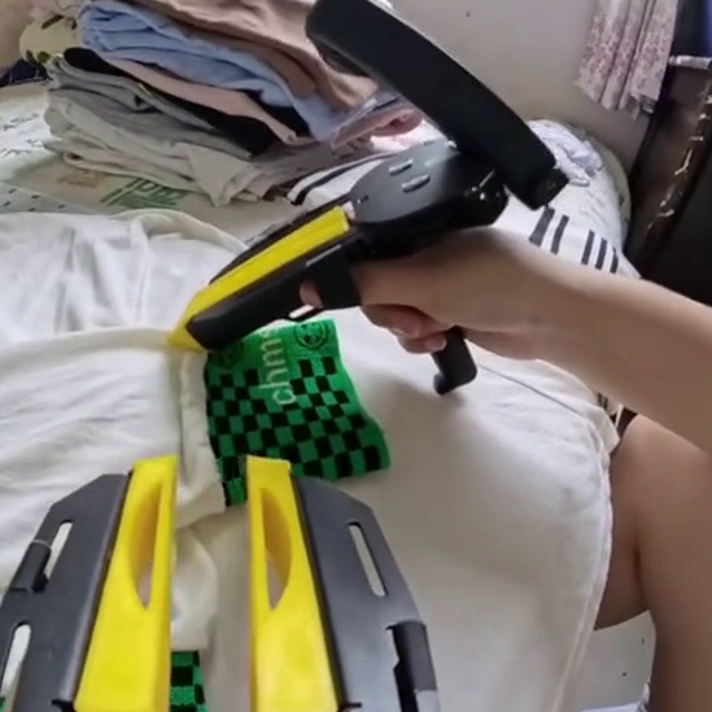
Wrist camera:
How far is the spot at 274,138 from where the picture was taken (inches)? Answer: around 21.2 inches
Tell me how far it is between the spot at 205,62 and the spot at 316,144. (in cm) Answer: around 19.4 centimetres
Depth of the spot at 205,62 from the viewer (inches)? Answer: around 20.5 inches
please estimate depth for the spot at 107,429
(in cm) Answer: around 23.5 centimetres
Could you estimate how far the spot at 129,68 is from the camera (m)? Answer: around 0.540 metres
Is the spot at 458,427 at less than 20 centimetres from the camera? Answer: no
